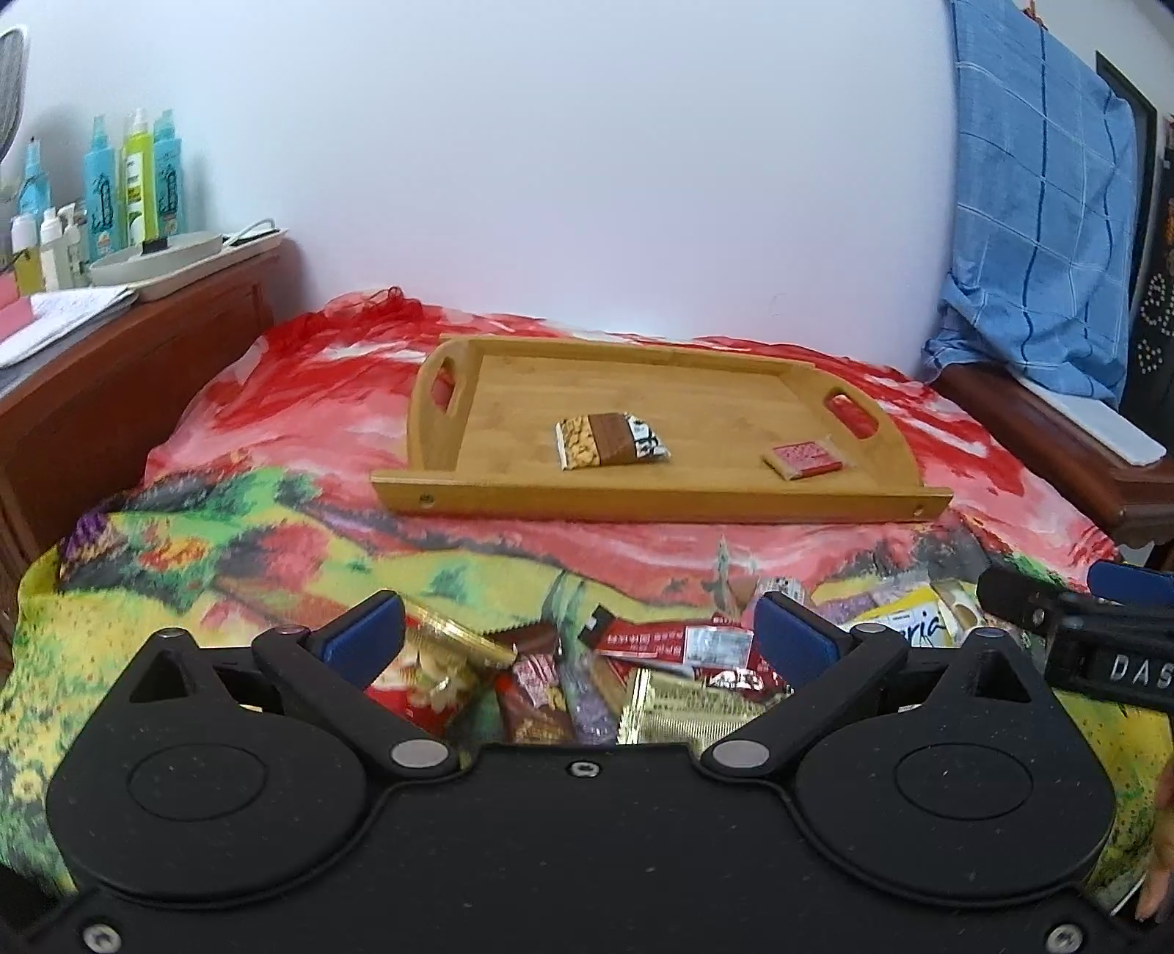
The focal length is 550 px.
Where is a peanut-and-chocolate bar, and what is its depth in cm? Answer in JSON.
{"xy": [611, 441], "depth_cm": 35.4}
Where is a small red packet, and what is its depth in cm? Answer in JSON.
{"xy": [804, 457], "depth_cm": 37.2}
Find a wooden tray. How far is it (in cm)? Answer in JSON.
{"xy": [661, 500], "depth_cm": 30.5}
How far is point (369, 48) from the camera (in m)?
0.512
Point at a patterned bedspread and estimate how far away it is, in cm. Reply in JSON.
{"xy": [243, 544], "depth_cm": 27.1}
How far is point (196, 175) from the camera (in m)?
0.566
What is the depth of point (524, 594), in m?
0.259
